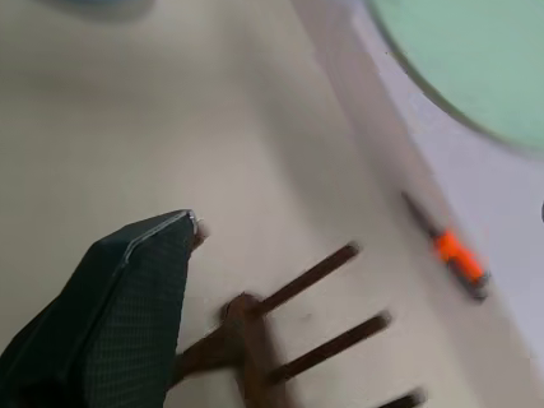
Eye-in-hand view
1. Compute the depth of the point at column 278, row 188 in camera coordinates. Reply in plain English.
In this image, the depth of the point at column 278, row 188 is roughly 39 cm.
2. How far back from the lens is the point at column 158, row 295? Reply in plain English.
The point at column 158, row 295 has a depth from the camera of 9 cm.
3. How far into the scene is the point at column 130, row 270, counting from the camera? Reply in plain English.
The camera depth at the point at column 130, row 270 is 7 cm.
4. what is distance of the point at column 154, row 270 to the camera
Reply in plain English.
The camera sees the point at column 154, row 270 at a depth of 8 cm.
